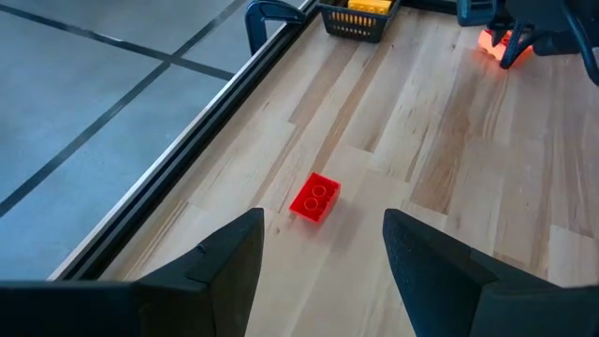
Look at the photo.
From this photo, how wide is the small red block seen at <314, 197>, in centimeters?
Around 3.5cm, I'd say.
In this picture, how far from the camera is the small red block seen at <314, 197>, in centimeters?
The depth is 29.2cm.
